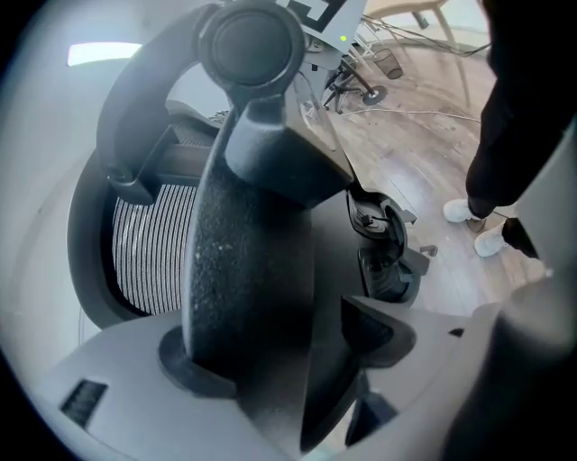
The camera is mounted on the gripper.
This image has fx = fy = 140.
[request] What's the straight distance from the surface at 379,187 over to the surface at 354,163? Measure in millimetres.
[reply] 360 millimeters
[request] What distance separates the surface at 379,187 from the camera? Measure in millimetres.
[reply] 891 millimeters
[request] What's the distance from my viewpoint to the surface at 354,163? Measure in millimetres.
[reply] 1093 millimeters
